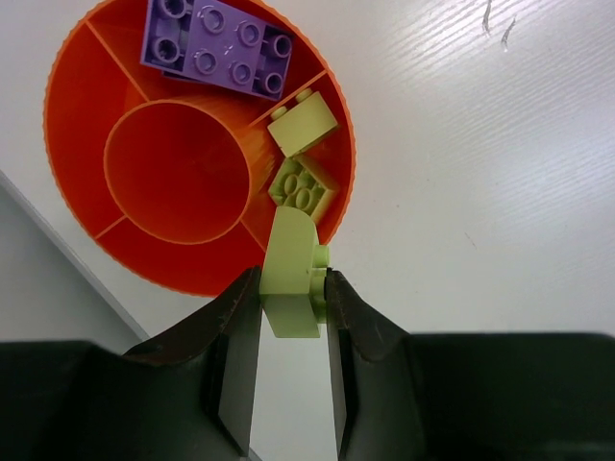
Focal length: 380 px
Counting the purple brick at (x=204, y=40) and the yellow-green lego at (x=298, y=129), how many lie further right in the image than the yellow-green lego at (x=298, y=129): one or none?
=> None.
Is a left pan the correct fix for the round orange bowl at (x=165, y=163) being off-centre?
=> Yes.
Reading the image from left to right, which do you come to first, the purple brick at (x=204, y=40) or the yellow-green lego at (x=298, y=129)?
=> The purple brick.
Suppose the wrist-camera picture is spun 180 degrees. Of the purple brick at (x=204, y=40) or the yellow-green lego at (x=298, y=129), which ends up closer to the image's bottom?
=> The purple brick.
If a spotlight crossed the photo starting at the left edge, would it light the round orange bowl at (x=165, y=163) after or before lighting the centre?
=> Before.
